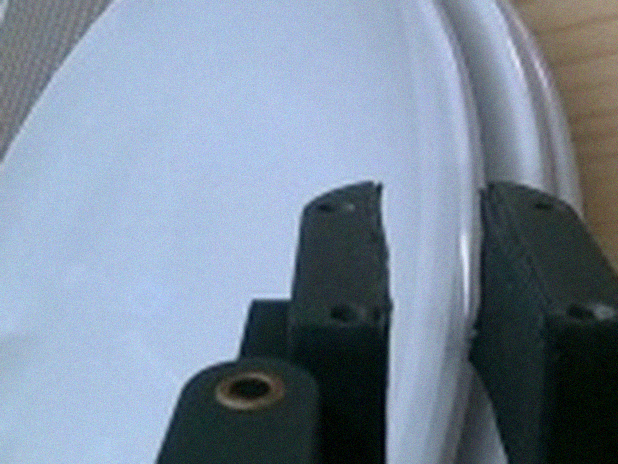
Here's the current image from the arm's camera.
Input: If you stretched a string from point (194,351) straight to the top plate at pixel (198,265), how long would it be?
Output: Best guess: 2.1 cm.
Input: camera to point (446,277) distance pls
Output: Maybe 10.0 cm.
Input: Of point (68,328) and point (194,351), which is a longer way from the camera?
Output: Point (68,328) is farther.
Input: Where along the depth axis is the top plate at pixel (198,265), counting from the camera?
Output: Depth: 20.4 cm.
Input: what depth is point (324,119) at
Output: 17.3 cm from the camera.
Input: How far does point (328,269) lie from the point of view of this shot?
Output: It's about 8.1 cm away.
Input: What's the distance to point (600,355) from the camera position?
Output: Point (600,355) sits about 7.0 cm away.
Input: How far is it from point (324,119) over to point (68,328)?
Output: 10.2 cm or so.
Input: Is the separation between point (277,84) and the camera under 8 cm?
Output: No
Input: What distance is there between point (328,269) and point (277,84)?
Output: The distance is about 11.5 cm.
